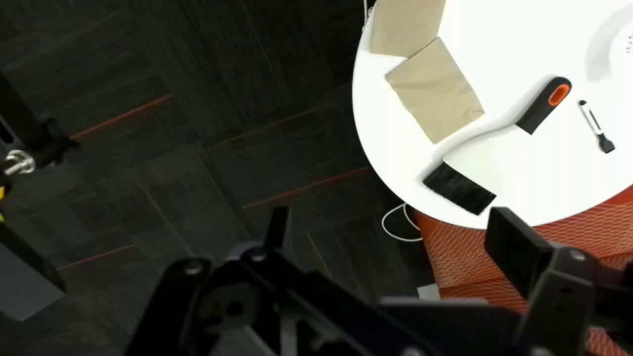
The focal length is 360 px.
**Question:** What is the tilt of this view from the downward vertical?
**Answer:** 29°

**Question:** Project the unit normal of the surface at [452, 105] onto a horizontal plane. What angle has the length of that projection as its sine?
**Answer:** 1°

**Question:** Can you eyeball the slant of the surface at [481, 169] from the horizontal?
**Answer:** 3°

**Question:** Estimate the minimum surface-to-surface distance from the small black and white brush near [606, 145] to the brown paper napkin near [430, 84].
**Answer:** 0.164 meters

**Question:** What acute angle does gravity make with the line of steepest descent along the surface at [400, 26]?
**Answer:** 87°

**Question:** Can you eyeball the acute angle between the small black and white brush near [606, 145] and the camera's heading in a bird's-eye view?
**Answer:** 47°

